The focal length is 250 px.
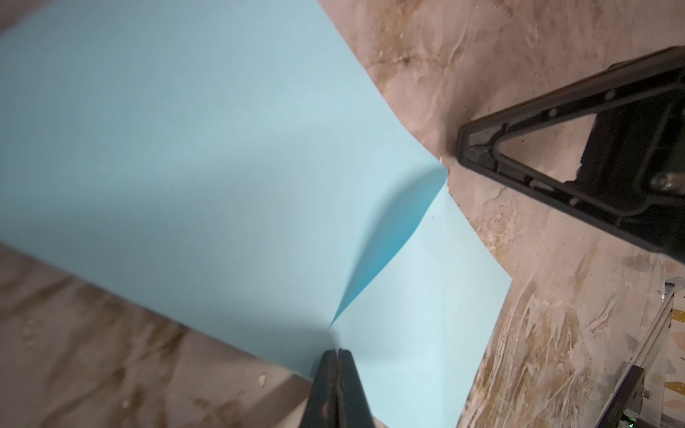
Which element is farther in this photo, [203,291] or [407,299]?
[407,299]

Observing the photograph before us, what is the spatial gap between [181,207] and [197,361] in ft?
0.142

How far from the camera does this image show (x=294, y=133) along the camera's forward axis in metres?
0.083

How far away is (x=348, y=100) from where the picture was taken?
0.093 metres

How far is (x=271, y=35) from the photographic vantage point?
0.078 metres

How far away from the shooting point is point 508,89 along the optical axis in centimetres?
14.4

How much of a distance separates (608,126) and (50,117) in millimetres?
185

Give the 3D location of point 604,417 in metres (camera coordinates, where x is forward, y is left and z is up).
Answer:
(0.289, -0.313, -0.226)

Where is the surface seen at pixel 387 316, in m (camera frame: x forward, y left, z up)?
(0.107, -0.020, -0.042)

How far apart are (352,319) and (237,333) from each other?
0.044 metres

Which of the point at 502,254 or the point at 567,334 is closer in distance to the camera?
the point at 502,254

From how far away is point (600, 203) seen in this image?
0.095 meters

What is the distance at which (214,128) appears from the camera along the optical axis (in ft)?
0.232

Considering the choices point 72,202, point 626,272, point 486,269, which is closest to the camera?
point 72,202

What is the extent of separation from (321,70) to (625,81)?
102mm

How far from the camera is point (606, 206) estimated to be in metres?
0.095

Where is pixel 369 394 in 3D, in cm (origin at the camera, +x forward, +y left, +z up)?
(10.5, -1.2, -7.4)

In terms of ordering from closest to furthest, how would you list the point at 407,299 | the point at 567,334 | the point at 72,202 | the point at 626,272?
the point at 72,202, the point at 407,299, the point at 567,334, the point at 626,272

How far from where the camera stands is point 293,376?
8.8cm

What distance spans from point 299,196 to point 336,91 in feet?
0.124

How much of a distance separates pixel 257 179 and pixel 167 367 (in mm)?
57

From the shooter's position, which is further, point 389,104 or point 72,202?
point 389,104

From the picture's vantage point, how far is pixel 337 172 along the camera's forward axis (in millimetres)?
92
